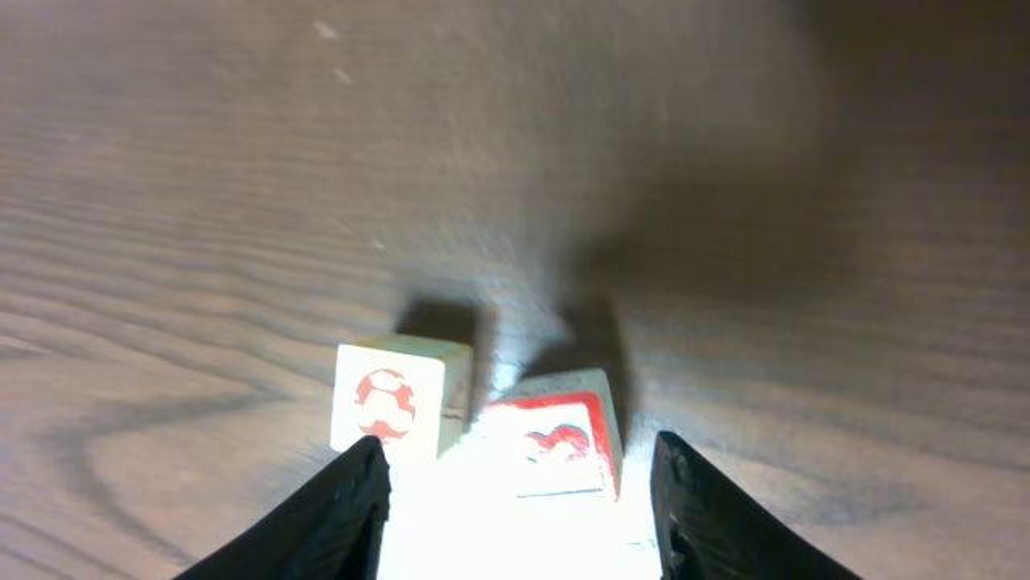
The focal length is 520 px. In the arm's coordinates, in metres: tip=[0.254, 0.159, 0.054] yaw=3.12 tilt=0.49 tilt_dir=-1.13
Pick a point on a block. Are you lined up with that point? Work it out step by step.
Block: at (403, 393)
Going straight down, the gripper lands at: (542, 431)
Gap right in the picture ≈ -0.039 m
Gap up in the picture ≈ 0.006 m
Picture right, in the arm's axes = (cos(yaw), sin(yaw)) = (cos(3.12), sin(3.12)) = (-1.000, 0.022)
Picture up, in the arm's axes = (-sin(yaw), cos(yaw)) = (-0.022, -1.000)
Move = gap right × picture right + gap up × picture up = -0.039 × (-1.000, 0.022) + 0.006 × (-0.022, -1.000) = (0.039, -0.007) m
Target = tip + move = (0.254, 0.159) + (0.039, -0.007) = (0.293, 0.152) m
Distance to move = √(0.039² + (-0.007)²) = 0.040 m
Lined up (within 0.02 m)? 0.040 ≥ 0.02, so no
